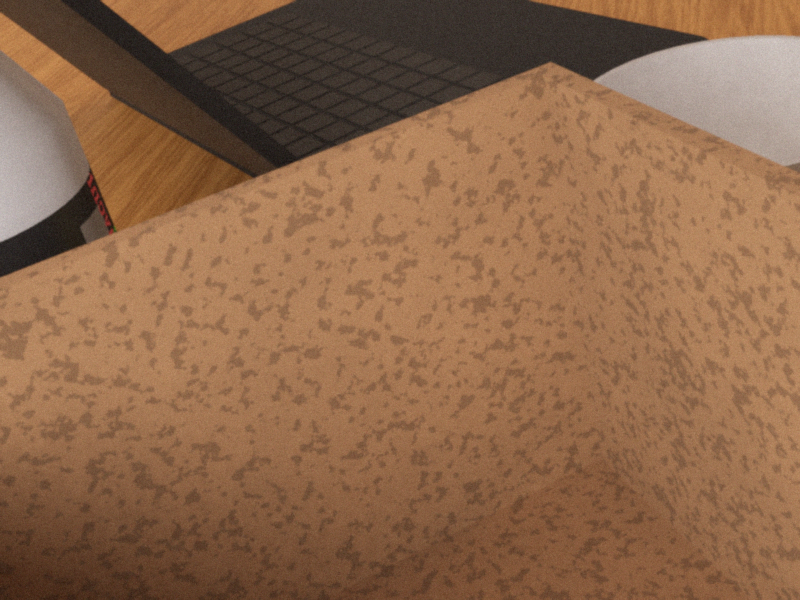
Input: Looking at this photo, what's the depth of pixel (698, 475)?
A) 0.91 m
B) 0.48 m
C) 1.73 m
D) 0.25 m
Output: D
Input: Between pixel (658, 334) and the laptop at (328, 65), which is further from where the shot was taken?
A) pixel (658, 334)
B) the laptop at (328, 65)
Output: B
Input: Q: distance between the laptop at (328, 65) and pixel (355, 344)?
A) 1.78 m
B) 0.63 m
C) 0.38 m
D) 1.06 m
Output: C
Input: Camera distance of pixel (355, 344)?
A) 1.16 m
B) 0.42 m
C) 0.70 m
D) 0.25 m
Output: D
Input: Which sits in front relative to the camera, pixel (335, 390) or pixel (689, 197)?
A) pixel (335, 390)
B) pixel (689, 197)
Output: B
Input: Please compute the straight-line distance between pixel (632, 32) and pixel (506, 499).
A) 0.33 m
B) 0.15 m
C) 0.07 m
Output: A
Input: Tell me whether pixel (506, 499) is closer to the camera than pixel (632, 32).
A) No
B) Yes
Output: B
Input: How far would I have to move to get from pixel (658, 334) to pixel (335, 390) in a straight line?
A) 0.08 m
B) 0.04 m
C) 0.17 m
D) 0.02 m
Output: A
